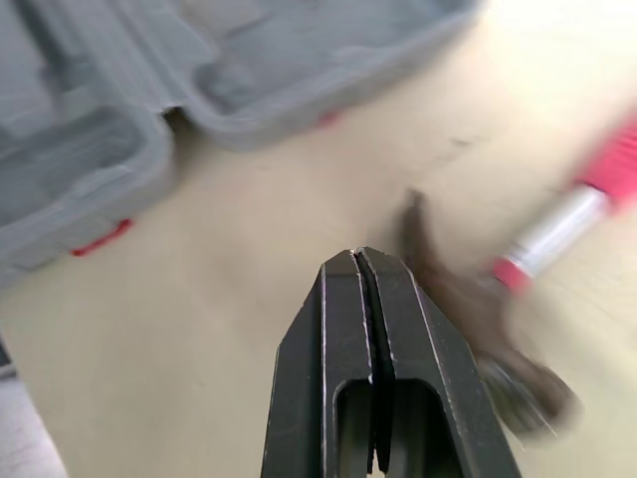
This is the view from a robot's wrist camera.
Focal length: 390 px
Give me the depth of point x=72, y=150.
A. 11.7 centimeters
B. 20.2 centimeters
A. 11.7 centimeters
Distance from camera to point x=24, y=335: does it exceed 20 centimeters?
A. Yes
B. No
B. No
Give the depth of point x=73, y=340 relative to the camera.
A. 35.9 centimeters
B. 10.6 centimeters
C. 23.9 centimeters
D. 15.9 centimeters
B. 10.6 centimeters
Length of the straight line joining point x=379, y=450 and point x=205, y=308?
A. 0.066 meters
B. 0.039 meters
A. 0.066 meters
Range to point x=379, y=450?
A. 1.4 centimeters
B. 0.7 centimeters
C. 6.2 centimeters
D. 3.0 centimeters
C. 6.2 centimeters
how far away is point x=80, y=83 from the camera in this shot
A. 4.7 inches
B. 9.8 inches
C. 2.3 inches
A. 4.7 inches
